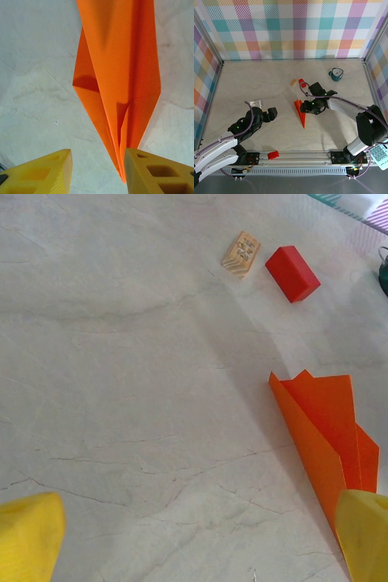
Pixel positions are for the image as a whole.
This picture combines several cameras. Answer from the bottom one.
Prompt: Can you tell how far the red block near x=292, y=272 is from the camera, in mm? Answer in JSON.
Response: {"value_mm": 362}

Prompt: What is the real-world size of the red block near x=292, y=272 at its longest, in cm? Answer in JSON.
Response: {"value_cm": 6.5}

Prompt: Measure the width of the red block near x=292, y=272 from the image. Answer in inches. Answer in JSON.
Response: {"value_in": 1.5}

